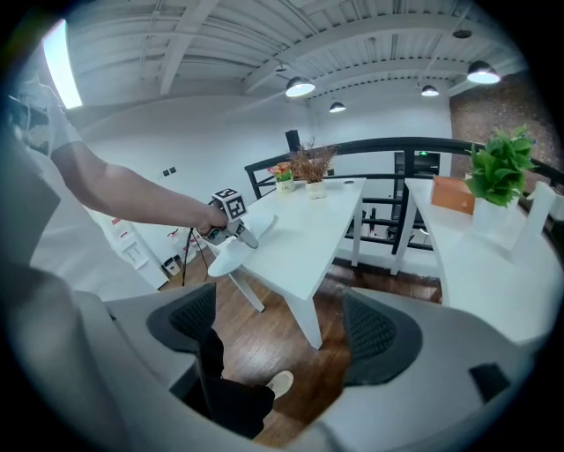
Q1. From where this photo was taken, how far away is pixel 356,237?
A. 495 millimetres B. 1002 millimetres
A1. B. 1002 millimetres

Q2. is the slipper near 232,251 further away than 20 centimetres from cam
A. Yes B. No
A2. A. Yes

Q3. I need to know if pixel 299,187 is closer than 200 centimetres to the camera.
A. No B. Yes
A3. B. Yes

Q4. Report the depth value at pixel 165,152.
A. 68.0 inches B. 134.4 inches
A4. A. 68.0 inches

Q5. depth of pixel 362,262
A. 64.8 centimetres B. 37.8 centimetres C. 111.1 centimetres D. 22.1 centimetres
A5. C. 111.1 centimetres

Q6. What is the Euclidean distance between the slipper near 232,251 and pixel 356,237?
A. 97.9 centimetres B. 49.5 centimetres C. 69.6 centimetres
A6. A. 97.9 centimetres

